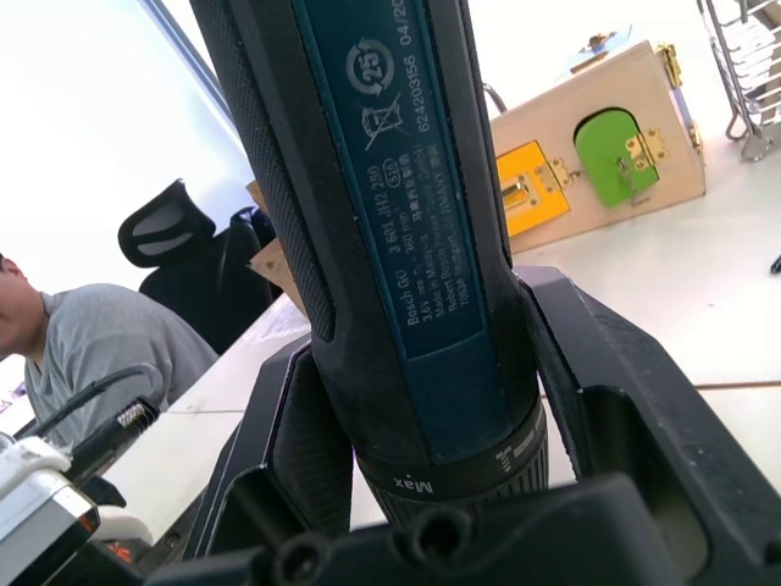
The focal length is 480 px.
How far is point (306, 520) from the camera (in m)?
0.064
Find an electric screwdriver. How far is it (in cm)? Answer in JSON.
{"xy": [356, 100], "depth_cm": 5.7}
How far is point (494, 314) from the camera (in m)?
0.070
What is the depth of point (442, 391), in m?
0.071
